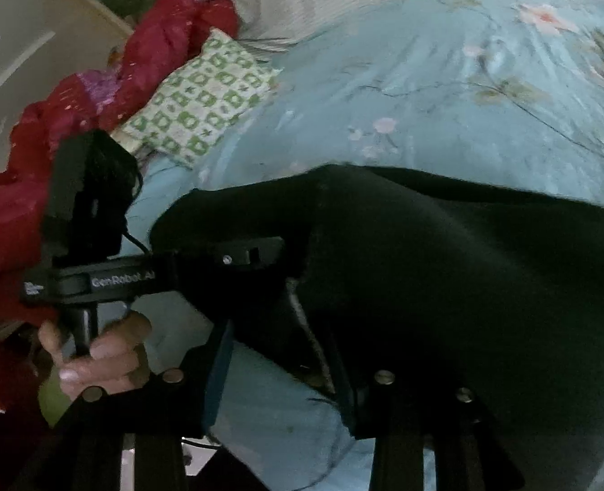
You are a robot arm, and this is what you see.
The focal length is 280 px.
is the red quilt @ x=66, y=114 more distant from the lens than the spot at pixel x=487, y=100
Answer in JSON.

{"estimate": true}

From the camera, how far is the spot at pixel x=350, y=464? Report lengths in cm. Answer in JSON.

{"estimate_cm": 12.2}

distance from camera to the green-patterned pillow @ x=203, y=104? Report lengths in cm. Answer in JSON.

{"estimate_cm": 54.5}

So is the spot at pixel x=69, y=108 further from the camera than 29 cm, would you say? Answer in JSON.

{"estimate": true}

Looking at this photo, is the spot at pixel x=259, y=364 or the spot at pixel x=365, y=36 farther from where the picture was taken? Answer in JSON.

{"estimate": "spot at pixel x=365, y=36"}

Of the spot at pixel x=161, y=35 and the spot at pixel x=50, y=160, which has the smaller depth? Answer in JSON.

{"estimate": "spot at pixel x=50, y=160"}

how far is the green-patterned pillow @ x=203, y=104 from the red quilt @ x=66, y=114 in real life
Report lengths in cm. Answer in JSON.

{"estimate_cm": 33.1}

